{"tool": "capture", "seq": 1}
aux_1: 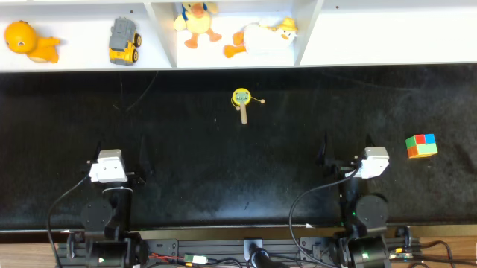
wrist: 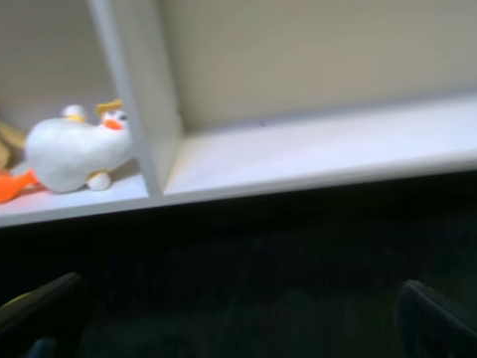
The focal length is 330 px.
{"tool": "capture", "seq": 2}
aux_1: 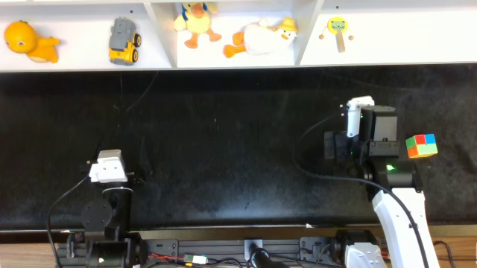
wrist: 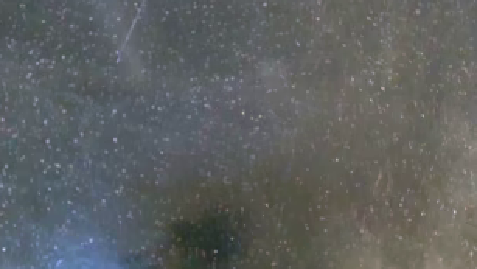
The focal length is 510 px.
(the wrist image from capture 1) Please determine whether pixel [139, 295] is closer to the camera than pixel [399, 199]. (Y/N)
Y
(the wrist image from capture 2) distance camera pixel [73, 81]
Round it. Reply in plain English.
Looks like 18 cm.
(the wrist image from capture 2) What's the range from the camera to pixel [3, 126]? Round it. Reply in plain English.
I'd say 18 cm.
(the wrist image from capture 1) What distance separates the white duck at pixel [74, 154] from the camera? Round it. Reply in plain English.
Somewhere near 34 cm.
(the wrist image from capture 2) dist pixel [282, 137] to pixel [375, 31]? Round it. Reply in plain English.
I get 5 cm.
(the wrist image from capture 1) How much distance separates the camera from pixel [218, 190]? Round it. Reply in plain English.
33 cm, roughly.
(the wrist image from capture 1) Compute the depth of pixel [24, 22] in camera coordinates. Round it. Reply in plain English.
It's roughly 42 cm from the lens.
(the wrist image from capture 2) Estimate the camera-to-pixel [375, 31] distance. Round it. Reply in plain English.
19 cm or so.
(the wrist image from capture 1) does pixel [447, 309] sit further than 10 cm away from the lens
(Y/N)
N
